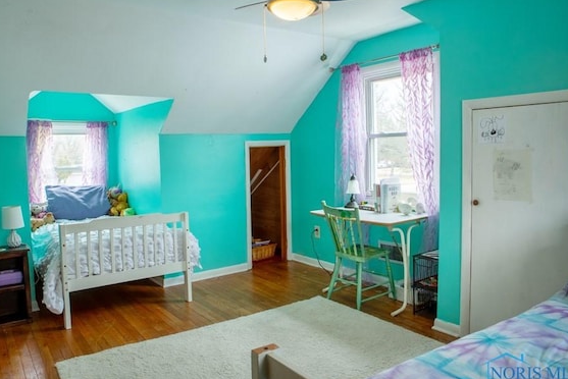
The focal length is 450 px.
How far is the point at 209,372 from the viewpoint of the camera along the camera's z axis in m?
2.82

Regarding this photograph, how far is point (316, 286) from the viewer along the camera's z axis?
14.9ft

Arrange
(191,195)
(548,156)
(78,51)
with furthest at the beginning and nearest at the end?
(191,195) > (78,51) > (548,156)

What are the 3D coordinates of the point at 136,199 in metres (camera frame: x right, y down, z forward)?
(-1.75, 0.11, 5.28)

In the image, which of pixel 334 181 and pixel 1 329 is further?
pixel 334 181

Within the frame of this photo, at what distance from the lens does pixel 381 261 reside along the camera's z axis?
178 inches

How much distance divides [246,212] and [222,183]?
46cm

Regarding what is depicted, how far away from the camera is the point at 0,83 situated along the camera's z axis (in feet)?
11.0

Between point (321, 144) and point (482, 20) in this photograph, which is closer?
point (482, 20)

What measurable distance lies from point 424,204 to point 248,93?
2038 mm

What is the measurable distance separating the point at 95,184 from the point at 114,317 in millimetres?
2445

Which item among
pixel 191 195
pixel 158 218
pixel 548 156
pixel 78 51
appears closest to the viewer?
pixel 548 156

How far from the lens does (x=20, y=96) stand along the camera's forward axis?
3.52 m

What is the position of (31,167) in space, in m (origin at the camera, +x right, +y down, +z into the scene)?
(-2.98, -0.26, 5.24)

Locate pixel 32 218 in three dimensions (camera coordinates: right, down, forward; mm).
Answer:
(-2774, 320, 4894)

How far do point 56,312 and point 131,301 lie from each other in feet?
2.60

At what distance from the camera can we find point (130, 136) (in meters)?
5.40

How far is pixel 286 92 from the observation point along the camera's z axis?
4.83 meters

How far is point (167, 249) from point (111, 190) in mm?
1925

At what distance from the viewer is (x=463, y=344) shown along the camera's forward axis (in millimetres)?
1747

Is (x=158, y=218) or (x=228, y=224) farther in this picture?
(x=228, y=224)

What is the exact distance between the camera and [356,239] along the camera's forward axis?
4842mm

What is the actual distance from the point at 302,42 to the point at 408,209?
5.94 feet
